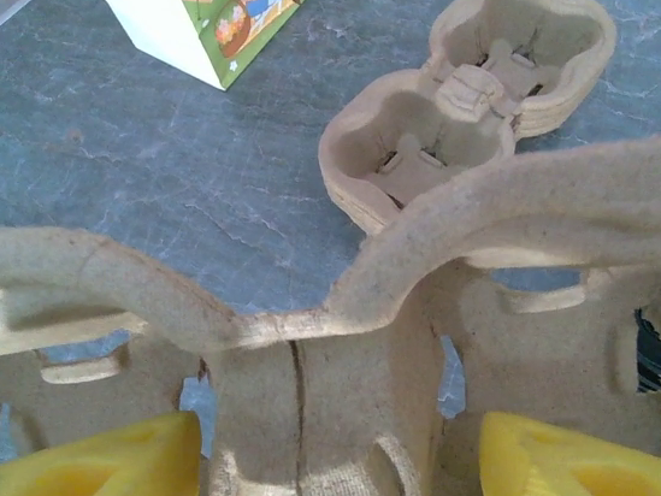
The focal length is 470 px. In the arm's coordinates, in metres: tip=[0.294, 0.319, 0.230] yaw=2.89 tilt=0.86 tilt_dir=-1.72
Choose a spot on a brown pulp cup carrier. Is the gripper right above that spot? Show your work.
Brown pulp cup carrier: pixel (523, 45)
Spot straight below the gripper: (341, 434)
Error right in the image: about 0.115 m
Error up in the image: about 0.270 m
Image right, in the arm's axes = (cos(yaw), sin(yaw)) = (cos(2.89), sin(2.89)) = (-0.969, 0.249)
Image up, in the arm's axes = (-sin(yaw), cos(yaw)) = (-0.249, -0.969)
Move = error right * image right + error up * image up = 0.115 * (-0.969, 0.249) + 0.270 * (-0.249, -0.969) = (-0.179, -0.233) m
New position = tip + move = (0.294, 0.319) + (-0.179, -0.233) = (0.115, 0.086) m
Length of the move = sqrt((-0.179)^2 + (-0.233)^2) = 0.294 m
Lined up (within 0.02 m)? 0.294 >= 0.02, so no
